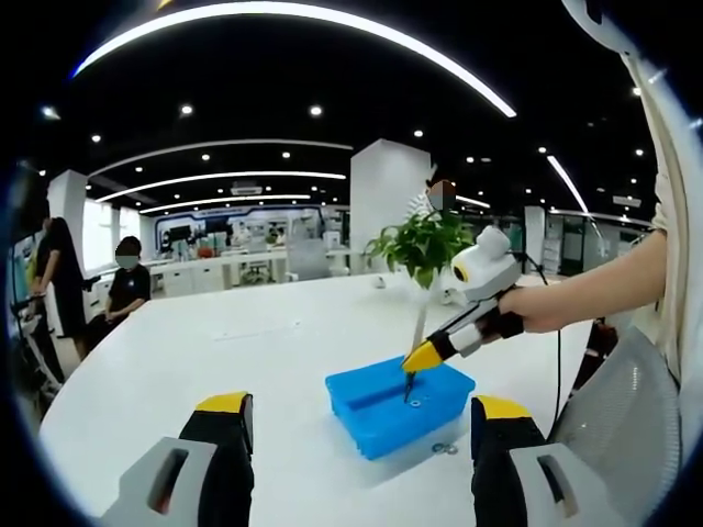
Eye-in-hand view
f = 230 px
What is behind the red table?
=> The large table here is white, not red, and an office area with desks is behind it.
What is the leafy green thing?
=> A plant
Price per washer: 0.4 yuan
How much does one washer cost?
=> One washer costs 0.4 yuan.
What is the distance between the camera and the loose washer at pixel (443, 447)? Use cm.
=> Roughly 21.5 centimeters
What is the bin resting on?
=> The tabletop
